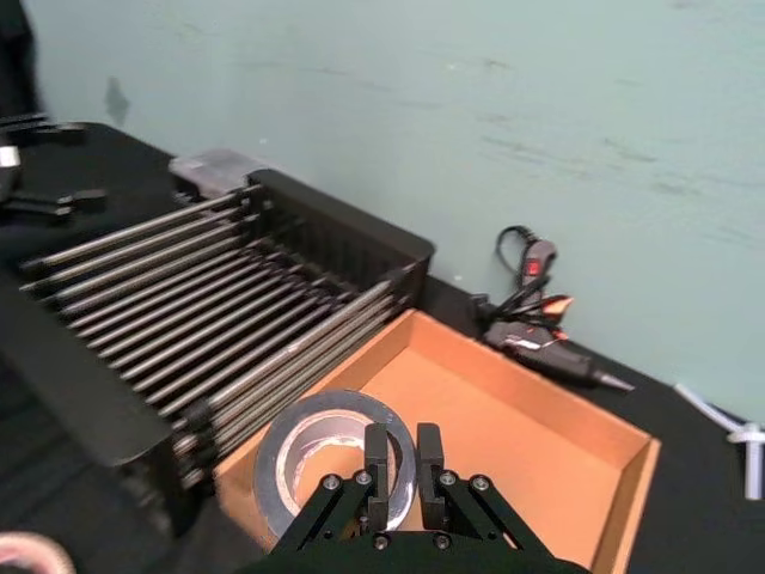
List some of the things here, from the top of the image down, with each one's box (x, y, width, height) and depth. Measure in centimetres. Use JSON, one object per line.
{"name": "clear plastic container", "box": [169, 148, 100, 51], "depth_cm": 55.7}
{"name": "black roller conveyor", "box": [0, 170, 433, 362], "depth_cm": 37.6}
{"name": "orange cardboard box", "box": [216, 311, 444, 263], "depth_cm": 32.9}

